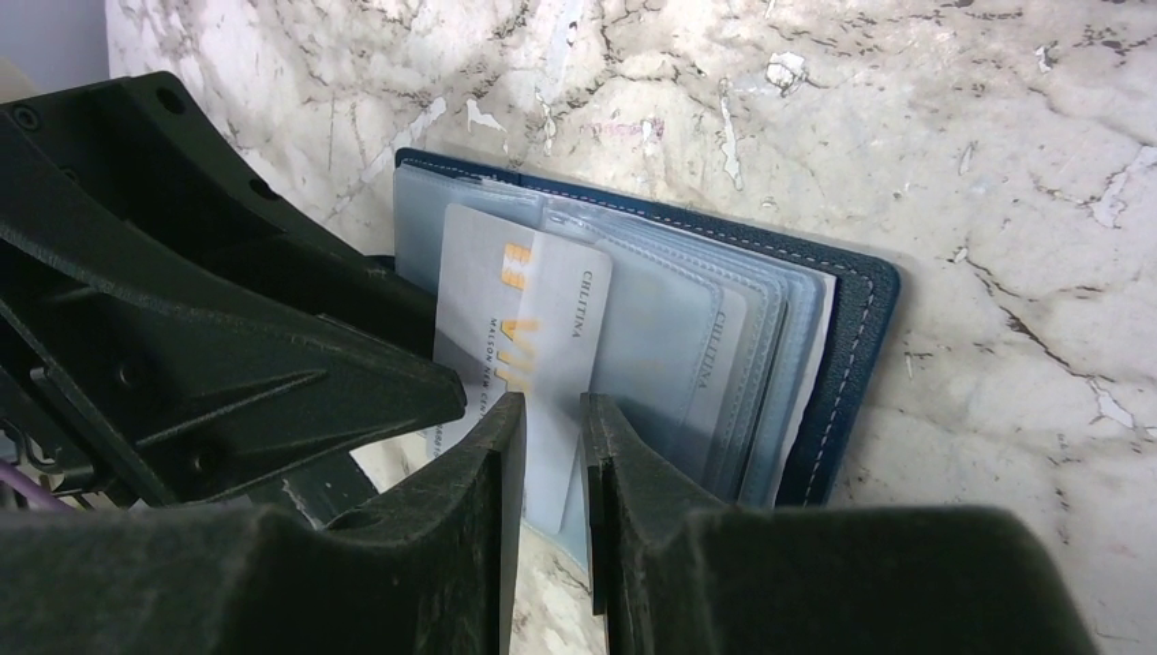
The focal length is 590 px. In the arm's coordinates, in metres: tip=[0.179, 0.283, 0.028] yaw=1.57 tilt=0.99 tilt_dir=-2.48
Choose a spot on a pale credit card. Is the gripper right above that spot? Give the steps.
Pale credit card: pixel (524, 280)
Going straight down, the gripper lands at: (578, 397)
Gap right in the picture ≈ -0.015 m
Gap up in the picture ≈ 0.031 m
Picture right, in the arm's axes = (cos(yaw), sin(yaw)) = (cos(1.57), sin(1.57)) = (0.001, 1.000)
Picture up, in the arm's axes = (-sin(yaw), cos(yaw)) = (-1.000, 0.001)
Move = gap right * picture right + gap up * picture up = -0.015 * (0.001, 1.000) + 0.031 * (-1.000, 0.001) = (-0.031, -0.015) m
Goal = tip + move = (0.179, 0.283) + (-0.031, -0.015) = (0.148, 0.268) m
Distance to move = sqrt((-0.031)^2 + (-0.015)^2) = 0.034 m
Lined up (within 0.02 m)? 0.034 >= 0.02, so no
